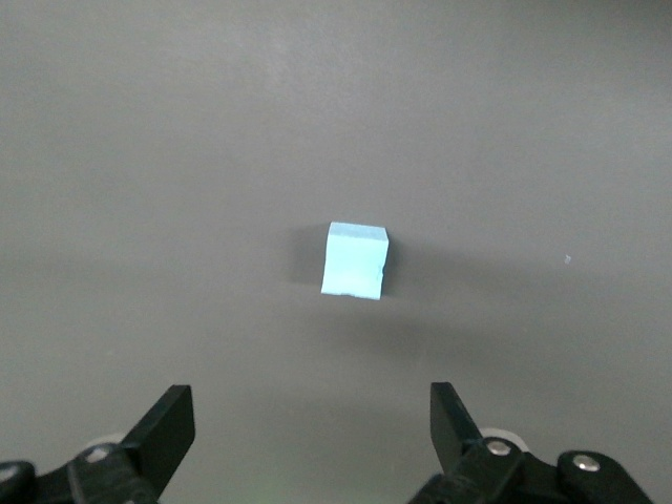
Q: Can you tell how far the spot at pixel 444,64 is from the camera?
A: 397 millimeters
Q: What depth would a depth sensor at the camera report for the spot at pixel 302,153?
A: 427 millimeters
Q: Depth reading at the spot at pixel 489,313?
A: 463 millimeters
